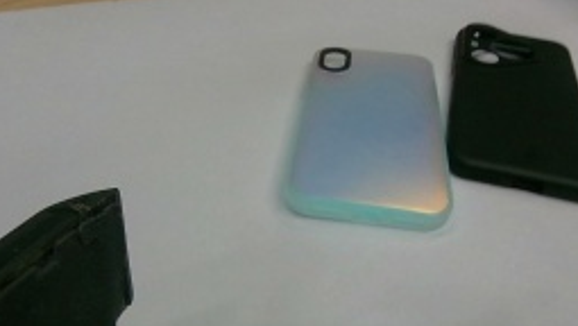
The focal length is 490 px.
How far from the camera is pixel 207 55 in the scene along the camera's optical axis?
324 millimetres

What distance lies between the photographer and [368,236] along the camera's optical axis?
20.6 cm

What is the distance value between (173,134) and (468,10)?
271 mm

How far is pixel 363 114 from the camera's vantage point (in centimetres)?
26.5

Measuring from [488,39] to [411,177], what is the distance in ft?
0.53

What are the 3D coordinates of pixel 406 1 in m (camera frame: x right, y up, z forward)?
(0.097, 0.133, 0.406)

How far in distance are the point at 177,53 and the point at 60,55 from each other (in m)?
0.07

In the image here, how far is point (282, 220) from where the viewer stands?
0.699 feet

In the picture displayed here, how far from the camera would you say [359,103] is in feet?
0.90

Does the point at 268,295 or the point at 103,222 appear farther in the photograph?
the point at 268,295

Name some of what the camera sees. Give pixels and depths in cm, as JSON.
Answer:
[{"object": "black case", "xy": [522, 114], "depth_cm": 26.3}, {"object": "iridescent case", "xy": [370, 134], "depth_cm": 25.1}]

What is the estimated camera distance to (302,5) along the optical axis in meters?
0.39

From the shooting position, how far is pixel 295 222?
0.21 meters

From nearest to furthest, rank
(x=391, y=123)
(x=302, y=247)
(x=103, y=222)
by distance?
(x=103, y=222) → (x=302, y=247) → (x=391, y=123)

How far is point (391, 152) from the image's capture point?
9.43 inches

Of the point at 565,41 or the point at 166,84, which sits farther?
the point at 565,41

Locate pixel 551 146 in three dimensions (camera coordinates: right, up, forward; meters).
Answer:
(0.134, 0.009, 0.242)

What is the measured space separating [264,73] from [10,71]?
0.483ft
